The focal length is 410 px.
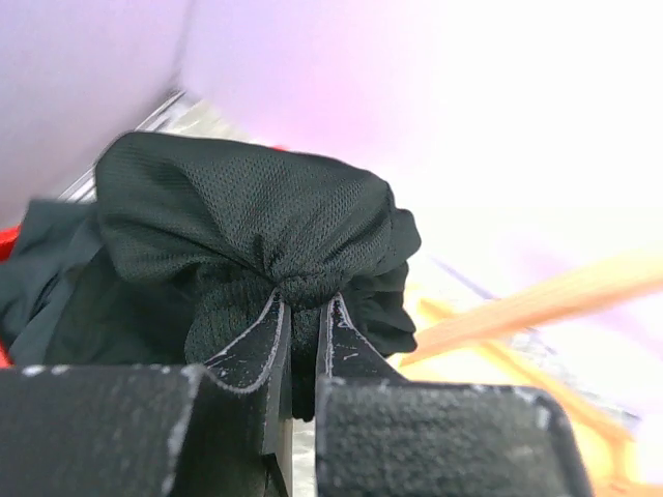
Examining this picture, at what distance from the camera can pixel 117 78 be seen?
0.511m

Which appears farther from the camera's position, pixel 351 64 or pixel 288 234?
pixel 351 64

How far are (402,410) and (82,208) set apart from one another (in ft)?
1.619

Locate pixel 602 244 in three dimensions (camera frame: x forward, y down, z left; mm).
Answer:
(639, -10, -434)

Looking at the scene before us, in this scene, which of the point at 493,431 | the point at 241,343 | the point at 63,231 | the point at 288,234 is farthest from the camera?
the point at 63,231

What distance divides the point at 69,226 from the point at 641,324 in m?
0.910

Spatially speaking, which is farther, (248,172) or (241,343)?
(248,172)

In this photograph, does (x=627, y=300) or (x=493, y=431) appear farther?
(x=627, y=300)

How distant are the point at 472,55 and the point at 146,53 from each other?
16.75 inches

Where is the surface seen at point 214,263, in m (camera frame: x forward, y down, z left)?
(0.139, 0.004, 0.039)

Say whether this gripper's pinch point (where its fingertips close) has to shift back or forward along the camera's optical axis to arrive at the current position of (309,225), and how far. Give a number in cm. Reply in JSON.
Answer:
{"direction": "back", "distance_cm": 2.0}

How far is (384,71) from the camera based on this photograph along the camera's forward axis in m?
0.551

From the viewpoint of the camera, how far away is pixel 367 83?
572 mm

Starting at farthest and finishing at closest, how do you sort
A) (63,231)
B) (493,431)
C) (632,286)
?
(63,231) → (632,286) → (493,431)

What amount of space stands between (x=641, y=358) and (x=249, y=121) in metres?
0.873

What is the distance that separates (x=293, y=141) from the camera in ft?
2.305

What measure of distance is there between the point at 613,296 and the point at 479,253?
396 mm

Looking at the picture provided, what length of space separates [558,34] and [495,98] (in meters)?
0.097

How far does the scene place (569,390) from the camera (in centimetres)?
83.7

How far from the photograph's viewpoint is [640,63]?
0.438m

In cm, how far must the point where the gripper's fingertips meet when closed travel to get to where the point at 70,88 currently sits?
44.4

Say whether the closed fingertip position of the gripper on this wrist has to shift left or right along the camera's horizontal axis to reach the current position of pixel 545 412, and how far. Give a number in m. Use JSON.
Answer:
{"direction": "right", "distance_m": 0.023}

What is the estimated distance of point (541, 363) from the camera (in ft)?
2.729

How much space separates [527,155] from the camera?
568 millimetres

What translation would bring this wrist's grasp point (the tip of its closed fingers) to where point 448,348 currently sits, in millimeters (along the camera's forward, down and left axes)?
(375, 109, -159)

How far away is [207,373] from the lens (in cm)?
3.8

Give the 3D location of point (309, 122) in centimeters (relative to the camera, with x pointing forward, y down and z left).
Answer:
(66.0, -20.9, 3.4)
